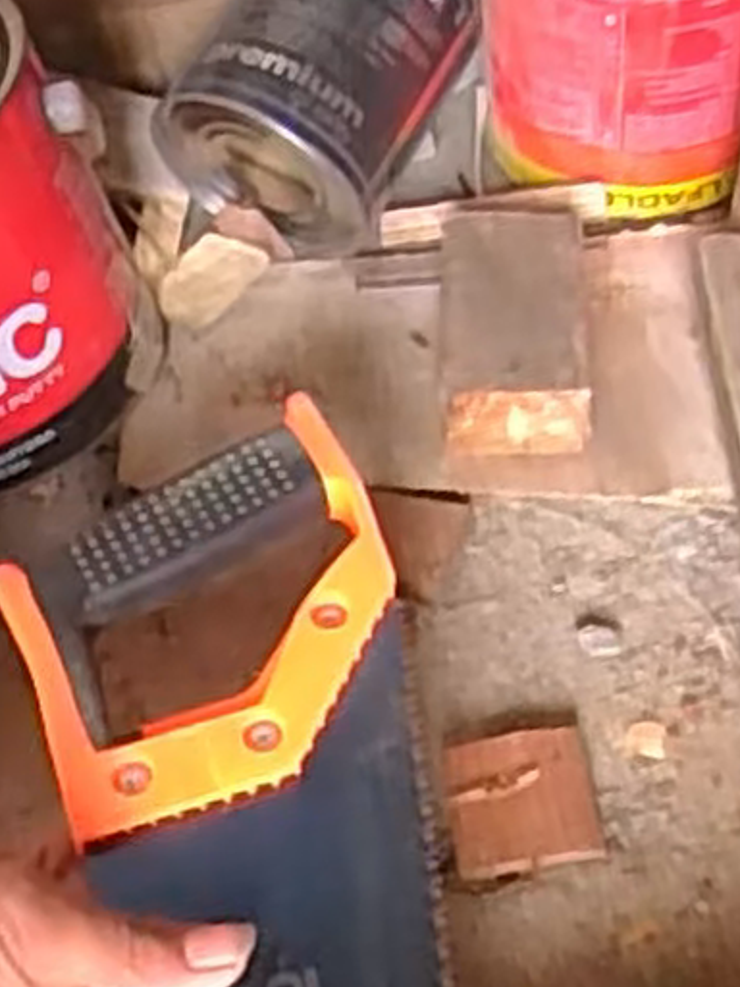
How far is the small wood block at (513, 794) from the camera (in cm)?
49.5
